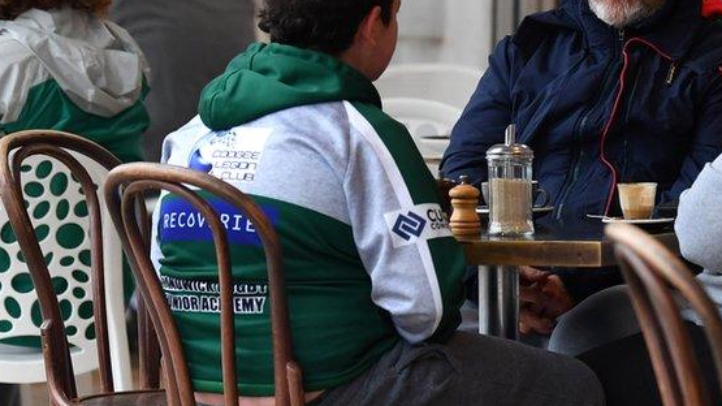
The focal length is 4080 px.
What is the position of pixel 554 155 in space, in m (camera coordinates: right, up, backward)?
(0.34, 0.08, -7.14)

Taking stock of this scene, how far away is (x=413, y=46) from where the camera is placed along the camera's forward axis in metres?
13.1

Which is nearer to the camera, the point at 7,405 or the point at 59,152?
the point at 59,152

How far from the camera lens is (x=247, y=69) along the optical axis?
5655 mm

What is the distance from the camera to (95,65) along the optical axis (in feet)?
24.9

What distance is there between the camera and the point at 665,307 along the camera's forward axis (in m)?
4.20

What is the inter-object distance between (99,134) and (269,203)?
7.39 ft

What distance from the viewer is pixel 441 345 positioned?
5.57 m

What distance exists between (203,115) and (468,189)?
0.50 m

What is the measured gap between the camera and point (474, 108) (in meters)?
7.45

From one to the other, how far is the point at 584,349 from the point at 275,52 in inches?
43.8

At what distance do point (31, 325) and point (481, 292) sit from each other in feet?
3.39

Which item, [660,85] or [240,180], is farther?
[660,85]

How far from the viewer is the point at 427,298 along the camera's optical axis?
541cm

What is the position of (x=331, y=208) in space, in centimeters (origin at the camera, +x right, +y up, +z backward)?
(-4, -1, -541)

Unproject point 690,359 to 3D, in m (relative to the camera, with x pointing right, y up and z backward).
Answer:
(0.34, -0.16, -4.27)

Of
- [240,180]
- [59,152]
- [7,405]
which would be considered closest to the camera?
[240,180]

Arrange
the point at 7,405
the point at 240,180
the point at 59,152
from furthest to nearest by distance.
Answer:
the point at 7,405 → the point at 59,152 → the point at 240,180

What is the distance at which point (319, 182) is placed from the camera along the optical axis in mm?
5415

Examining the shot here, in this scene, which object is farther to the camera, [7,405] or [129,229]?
[7,405]

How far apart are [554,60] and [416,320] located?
74.3 inches

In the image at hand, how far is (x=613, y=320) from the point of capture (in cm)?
652

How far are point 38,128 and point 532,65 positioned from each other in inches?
36.3
